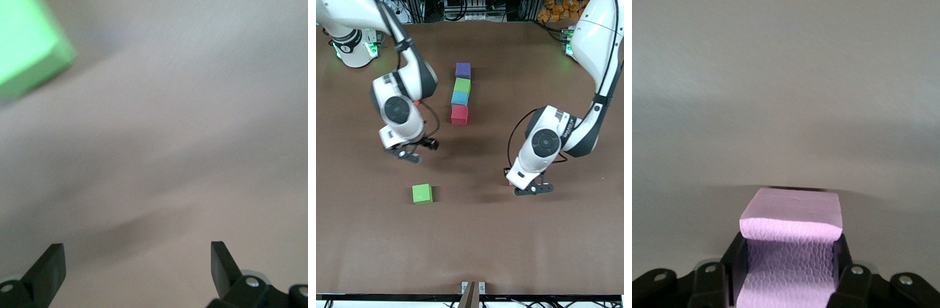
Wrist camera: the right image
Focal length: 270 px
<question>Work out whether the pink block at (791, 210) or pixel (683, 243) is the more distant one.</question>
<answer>pixel (683, 243)</answer>
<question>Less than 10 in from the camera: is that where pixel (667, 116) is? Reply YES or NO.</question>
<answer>YES</answer>
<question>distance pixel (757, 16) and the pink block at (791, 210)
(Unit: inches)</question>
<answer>roughly 5.6 in</answer>
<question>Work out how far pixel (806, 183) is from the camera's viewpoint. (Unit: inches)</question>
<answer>roughly 8.4 in</answer>
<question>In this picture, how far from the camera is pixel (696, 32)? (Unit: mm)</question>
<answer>roughly 200 mm</answer>
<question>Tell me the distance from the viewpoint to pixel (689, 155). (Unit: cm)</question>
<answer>roughly 21.6 cm</answer>
